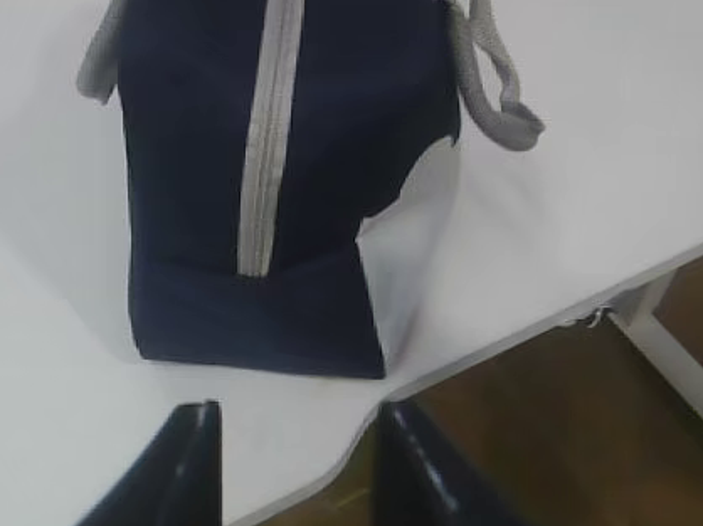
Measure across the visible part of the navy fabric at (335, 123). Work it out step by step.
Actual size ≈ 15.2 cm
Opposite edges: (125, 123), (458, 123)
Apparent size = 458 - 125 = 333 px
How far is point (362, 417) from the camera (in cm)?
43.6
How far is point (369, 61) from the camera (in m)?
0.34
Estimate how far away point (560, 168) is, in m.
0.54
